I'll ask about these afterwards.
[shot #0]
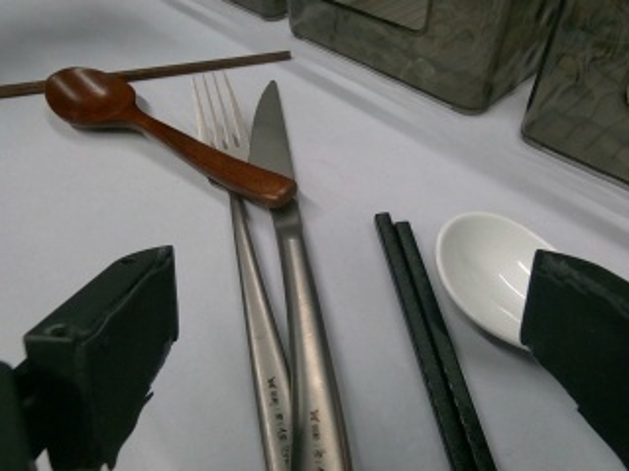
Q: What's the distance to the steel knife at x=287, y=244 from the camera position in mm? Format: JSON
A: {"estimate_mm": 165}
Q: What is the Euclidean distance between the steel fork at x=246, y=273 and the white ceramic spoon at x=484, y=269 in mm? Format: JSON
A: {"estimate_mm": 83}
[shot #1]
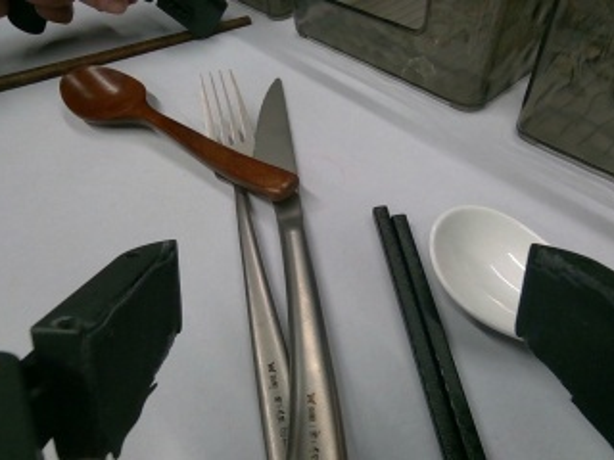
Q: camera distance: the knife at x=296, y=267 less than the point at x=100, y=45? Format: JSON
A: {"estimate": true}
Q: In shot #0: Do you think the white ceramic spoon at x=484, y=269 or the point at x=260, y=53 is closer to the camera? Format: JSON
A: {"estimate": "white ceramic spoon at x=484, y=269"}
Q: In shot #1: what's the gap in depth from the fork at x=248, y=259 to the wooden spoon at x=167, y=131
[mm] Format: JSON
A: {"estimate_mm": 48}
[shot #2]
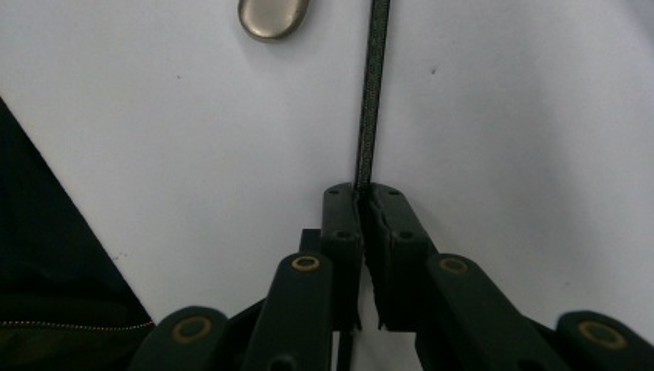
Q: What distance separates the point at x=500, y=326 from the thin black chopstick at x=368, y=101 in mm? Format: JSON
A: {"estimate_mm": 69}
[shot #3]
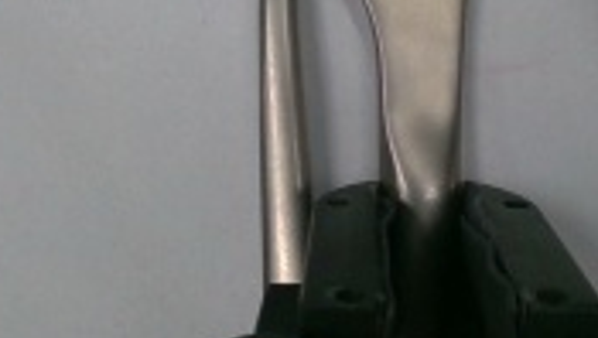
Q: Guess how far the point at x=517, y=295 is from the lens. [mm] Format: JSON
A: {"estimate_mm": 69}
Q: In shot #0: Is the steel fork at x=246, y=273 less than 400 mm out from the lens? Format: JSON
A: {"estimate": true}
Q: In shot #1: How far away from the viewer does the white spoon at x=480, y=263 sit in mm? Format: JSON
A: {"estimate_mm": 141}
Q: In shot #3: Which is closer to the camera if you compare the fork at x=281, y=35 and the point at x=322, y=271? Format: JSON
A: {"estimate": "point at x=322, y=271"}
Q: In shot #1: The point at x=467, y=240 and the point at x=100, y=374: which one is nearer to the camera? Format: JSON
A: {"estimate": "point at x=100, y=374"}
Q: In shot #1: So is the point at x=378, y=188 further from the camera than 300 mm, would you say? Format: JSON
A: {"estimate": false}
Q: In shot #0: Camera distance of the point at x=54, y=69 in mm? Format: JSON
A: {"estimate_mm": 290}
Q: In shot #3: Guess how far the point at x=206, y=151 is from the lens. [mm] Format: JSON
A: {"estimate_mm": 110}
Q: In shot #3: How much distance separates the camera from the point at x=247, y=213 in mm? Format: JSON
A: {"estimate_mm": 110}
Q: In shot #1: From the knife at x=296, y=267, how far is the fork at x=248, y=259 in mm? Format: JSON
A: {"estimate_mm": 20}
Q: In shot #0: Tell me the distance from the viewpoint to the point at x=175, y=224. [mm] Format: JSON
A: {"estimate_mm": 182}
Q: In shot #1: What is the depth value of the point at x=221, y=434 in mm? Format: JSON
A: {"estimate_mm": 125}
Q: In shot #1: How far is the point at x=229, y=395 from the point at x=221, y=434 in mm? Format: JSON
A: {"estimate_mm": 11}
